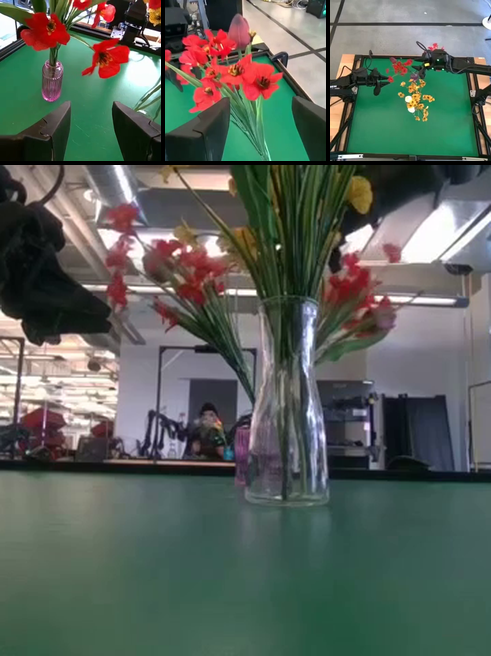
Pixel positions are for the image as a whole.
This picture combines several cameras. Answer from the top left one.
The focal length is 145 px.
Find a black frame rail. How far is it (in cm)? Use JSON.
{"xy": [4, 53], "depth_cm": 42.4}
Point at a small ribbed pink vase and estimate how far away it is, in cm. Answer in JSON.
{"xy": [52, 81], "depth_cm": 29.4}
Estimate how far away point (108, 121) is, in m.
0.308
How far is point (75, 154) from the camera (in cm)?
24.4
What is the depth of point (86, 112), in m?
0.319
